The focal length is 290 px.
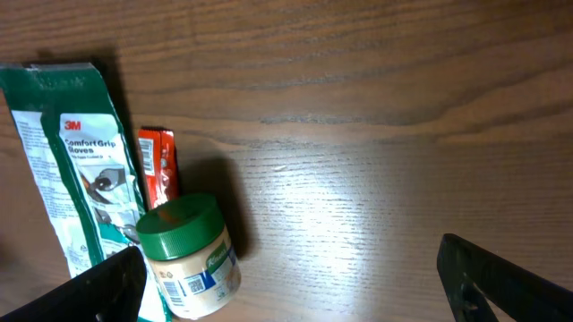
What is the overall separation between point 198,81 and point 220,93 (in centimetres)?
2.0

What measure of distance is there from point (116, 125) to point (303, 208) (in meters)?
0.173

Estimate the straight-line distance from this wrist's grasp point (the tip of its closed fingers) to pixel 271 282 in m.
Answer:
0.206

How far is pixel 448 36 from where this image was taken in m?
0.173

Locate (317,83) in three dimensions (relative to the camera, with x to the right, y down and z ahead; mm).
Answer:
(23, -53, 203)

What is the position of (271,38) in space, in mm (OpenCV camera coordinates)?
(-8, -84, 200)

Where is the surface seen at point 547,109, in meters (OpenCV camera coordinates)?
(0.159, -0.030, 0.173)

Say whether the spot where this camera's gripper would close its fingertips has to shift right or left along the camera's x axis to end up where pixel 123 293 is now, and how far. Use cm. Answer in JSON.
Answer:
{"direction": "left", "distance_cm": 4.7}

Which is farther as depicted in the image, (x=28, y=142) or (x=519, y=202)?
(x=28, y=142)

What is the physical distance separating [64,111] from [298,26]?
21.8cm

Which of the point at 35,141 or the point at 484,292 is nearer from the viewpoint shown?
the point at 484,292

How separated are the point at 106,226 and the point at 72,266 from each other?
0.098m

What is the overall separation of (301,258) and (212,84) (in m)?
0.168

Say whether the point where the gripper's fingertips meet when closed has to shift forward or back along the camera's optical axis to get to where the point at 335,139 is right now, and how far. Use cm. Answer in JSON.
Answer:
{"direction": "forward", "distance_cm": 11.9}

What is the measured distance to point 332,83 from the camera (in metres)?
0.200

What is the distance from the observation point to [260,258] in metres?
0.275

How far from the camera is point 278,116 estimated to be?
0.718ft

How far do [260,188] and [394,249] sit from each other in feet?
0.397

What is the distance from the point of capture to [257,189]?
248 millimetres

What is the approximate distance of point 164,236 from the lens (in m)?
0.208

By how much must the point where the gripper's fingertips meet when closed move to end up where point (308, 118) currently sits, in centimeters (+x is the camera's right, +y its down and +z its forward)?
(1.8, -6.5, 11.9)

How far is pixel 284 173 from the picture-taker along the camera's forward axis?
235 millimetres

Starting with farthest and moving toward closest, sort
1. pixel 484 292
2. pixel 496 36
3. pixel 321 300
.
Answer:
pixel 321 300
pixel 496 36
pixel 484 292

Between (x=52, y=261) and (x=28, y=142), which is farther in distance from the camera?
(x=52, y=261)

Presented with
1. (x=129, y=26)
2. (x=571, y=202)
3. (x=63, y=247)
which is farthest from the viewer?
(x=63, y=247)

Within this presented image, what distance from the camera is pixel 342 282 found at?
260 millimetres

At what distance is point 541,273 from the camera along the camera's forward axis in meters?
0.211
